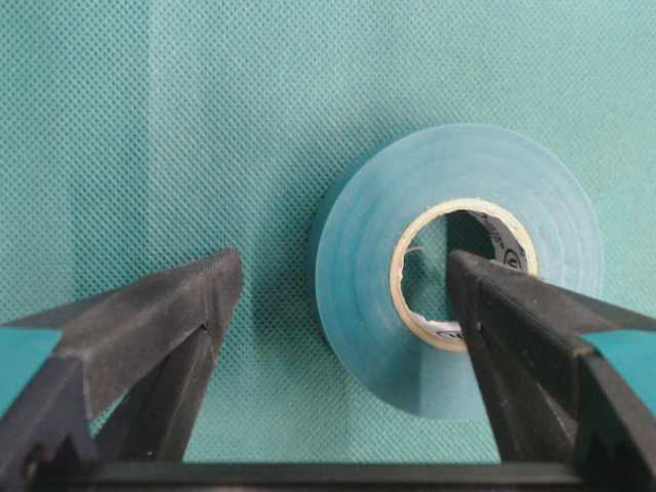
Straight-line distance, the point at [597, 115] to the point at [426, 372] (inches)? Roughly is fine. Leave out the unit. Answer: 3
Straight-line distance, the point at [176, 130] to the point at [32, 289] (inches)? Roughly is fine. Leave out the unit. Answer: 2
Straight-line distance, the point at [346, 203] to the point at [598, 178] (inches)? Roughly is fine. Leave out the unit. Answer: 3
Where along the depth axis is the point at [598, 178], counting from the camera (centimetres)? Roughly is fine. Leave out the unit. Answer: 18
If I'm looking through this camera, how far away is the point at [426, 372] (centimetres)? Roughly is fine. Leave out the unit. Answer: 15
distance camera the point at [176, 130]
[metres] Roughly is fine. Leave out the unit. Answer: 0.16
